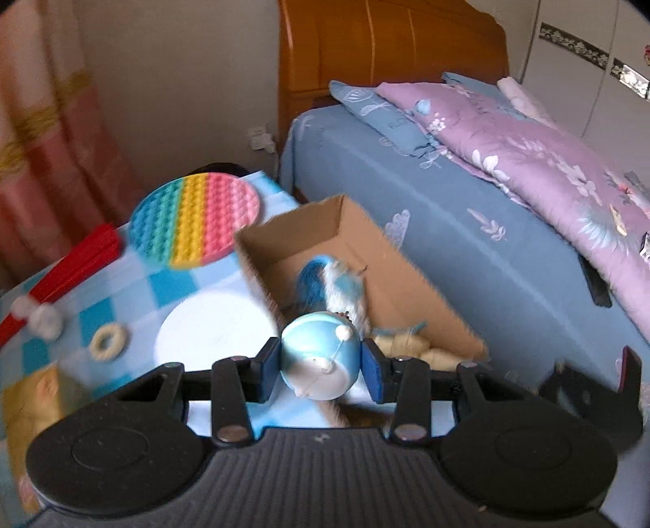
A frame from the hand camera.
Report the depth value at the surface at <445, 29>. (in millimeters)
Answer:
Depth: 1035 mm.
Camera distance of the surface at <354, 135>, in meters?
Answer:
Approximately 0.858 m.
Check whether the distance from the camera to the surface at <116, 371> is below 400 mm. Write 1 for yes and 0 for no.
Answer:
1
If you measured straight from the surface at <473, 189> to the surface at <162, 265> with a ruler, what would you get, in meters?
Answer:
That's roughly 0.743 m.
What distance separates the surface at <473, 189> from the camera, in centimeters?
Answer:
72.0 cm from the camera.
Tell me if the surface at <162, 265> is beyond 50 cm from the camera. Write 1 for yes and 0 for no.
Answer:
0
